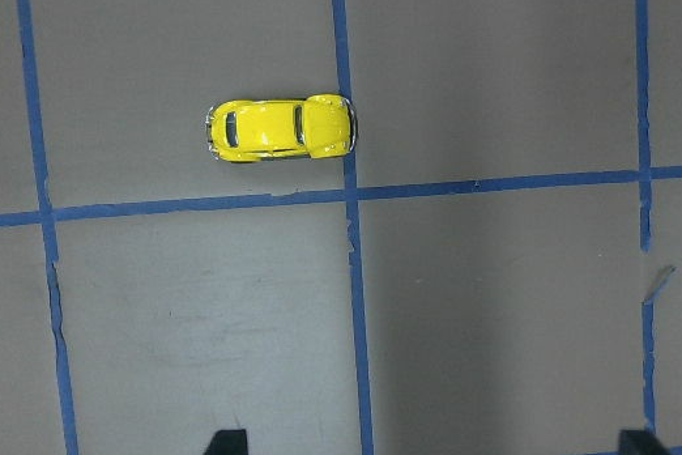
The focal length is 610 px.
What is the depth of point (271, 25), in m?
0.471
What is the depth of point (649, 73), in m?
0.487
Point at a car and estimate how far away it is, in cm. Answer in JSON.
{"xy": [282, 128], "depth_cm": 44.3}
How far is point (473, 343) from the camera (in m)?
0.500
